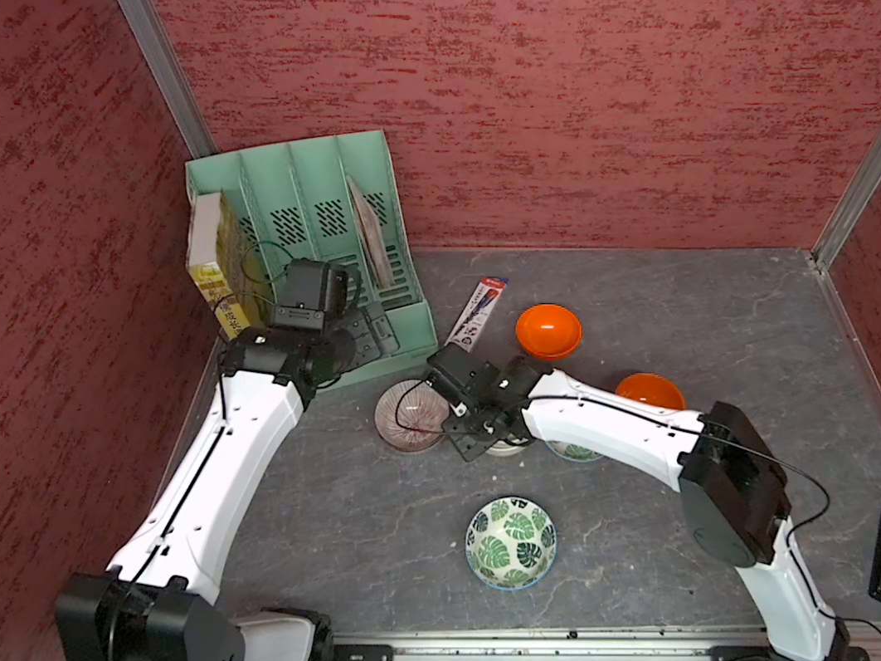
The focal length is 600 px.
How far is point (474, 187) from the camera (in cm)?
114.7
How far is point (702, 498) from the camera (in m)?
0.505
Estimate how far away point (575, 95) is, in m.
0.999
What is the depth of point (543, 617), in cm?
80.4
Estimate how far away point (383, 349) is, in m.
0.742
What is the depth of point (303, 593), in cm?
82.2
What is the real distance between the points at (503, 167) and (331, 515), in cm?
66.1
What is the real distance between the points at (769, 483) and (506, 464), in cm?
46.3
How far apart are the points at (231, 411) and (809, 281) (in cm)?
110.2
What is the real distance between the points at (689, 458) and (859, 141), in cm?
83.9
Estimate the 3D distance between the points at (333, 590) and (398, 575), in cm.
8.9
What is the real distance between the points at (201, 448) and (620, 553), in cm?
60.6
